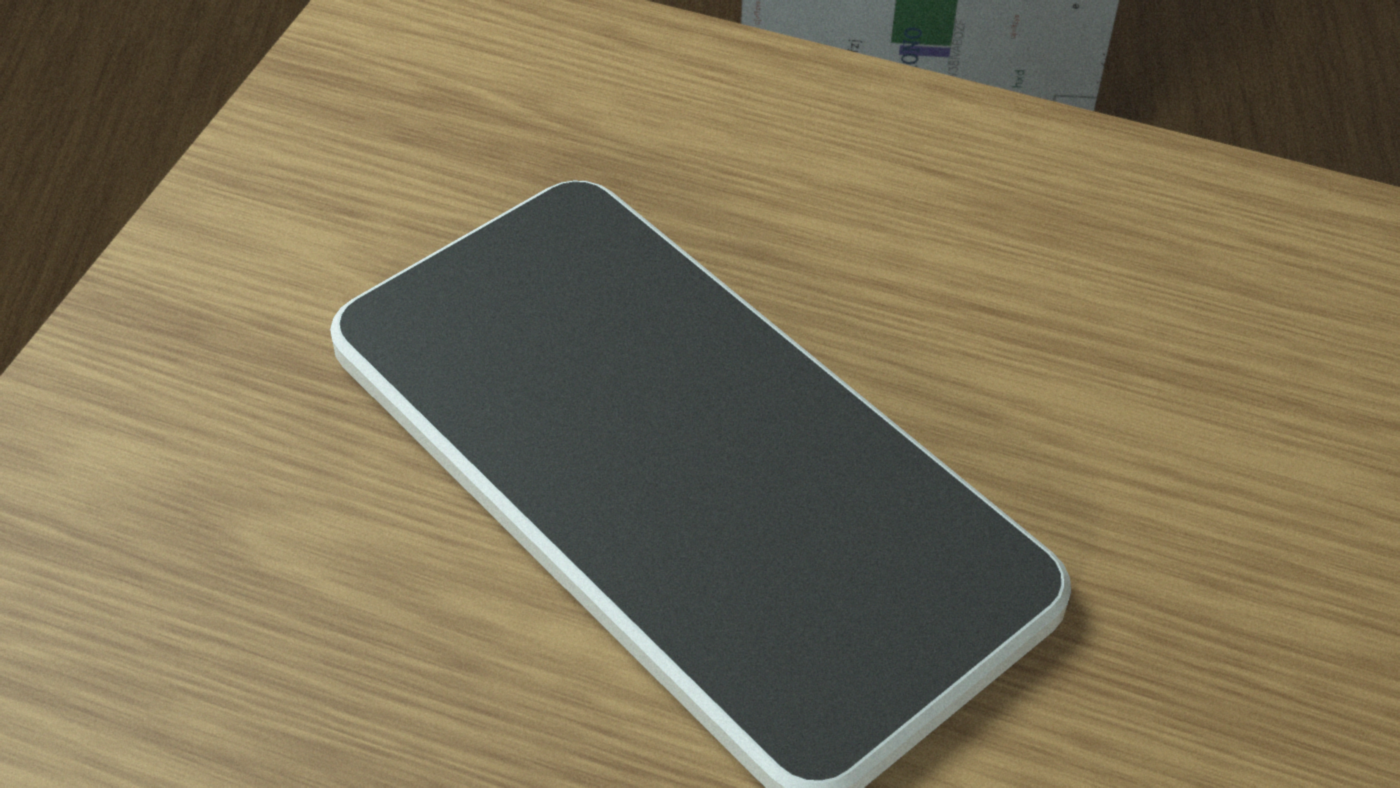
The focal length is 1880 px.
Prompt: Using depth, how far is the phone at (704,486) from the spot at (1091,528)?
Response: 7.6 centimetres

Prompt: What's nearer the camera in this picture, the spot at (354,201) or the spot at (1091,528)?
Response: The spot at (1091,528)

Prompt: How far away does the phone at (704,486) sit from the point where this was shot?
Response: 36.2 centimetres

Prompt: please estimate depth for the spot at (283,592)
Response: 35.4 centimetres

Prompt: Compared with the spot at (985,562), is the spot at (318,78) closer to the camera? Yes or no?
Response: No

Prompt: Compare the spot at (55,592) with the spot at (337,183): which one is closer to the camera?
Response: The spot at (55,592)

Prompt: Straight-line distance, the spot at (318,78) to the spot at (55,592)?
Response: 15.2 centimetres

